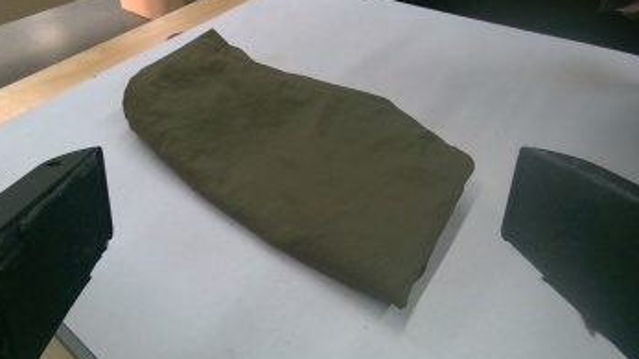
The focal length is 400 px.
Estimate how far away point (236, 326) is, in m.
0.235
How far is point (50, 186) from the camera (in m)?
0.069
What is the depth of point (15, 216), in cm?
6.0
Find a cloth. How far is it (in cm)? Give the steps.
Position in the image: (297, 150)
Edges: (134, 76), (442, 230)
Size in the image = √((442 − 134)² + (230 − 76)²) = 344 px
True size ≈ 26.9 cm
Depth = focal length × true size / size in the image = 400 × 26.9 / 344 = 31.3 cm
